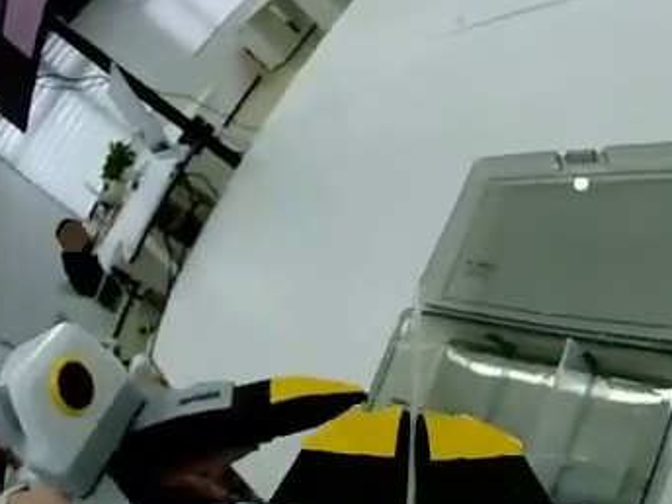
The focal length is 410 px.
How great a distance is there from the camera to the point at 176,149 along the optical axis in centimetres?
84.3

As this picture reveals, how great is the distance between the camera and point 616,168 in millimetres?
196

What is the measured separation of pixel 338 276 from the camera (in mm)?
390

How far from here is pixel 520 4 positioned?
1.289 ft

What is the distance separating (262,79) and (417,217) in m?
5.089

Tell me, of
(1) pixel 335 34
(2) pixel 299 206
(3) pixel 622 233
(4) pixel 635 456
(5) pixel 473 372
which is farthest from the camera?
(1) pixel 335 34

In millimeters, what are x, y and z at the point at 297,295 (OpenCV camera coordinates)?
(-40, 45, 427)

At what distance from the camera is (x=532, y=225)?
22.6cm

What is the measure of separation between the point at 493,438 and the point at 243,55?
532.9 cm

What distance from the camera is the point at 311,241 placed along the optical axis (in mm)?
458

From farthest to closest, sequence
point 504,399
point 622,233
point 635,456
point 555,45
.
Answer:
point 555,45 > point 504,399 > point 622,233 > point 635,456

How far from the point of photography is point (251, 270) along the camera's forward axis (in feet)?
1.761

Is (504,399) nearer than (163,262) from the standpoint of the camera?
Yes

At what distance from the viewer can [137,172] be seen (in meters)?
2.942

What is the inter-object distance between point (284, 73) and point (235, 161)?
11.936 ft

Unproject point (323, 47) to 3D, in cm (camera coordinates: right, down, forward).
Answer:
(-4.3, -46.1, 86.5)

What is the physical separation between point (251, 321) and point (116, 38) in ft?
16.423

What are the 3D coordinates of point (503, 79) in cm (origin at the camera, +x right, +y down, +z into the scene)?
(15.7, -16.8, 35.1)

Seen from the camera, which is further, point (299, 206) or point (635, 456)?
point (299, 206)

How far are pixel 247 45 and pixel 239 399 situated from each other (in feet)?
16.708

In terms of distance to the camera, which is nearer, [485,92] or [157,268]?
[485,92]

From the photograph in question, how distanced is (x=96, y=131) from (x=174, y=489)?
498.5 cm

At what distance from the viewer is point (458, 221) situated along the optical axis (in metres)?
0.265
